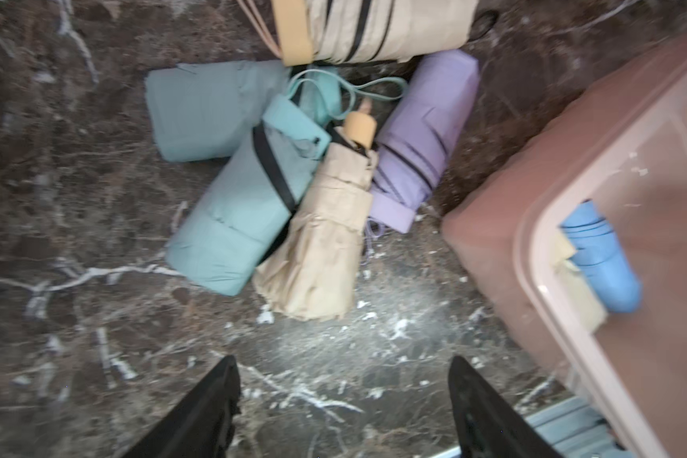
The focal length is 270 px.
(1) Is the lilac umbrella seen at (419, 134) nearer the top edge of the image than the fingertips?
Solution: Yes
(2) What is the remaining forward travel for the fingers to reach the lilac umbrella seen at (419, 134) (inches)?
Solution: ~7.0in
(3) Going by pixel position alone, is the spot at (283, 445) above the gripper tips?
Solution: No
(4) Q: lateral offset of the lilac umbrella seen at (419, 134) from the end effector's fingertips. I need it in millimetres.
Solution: Right by 67mm
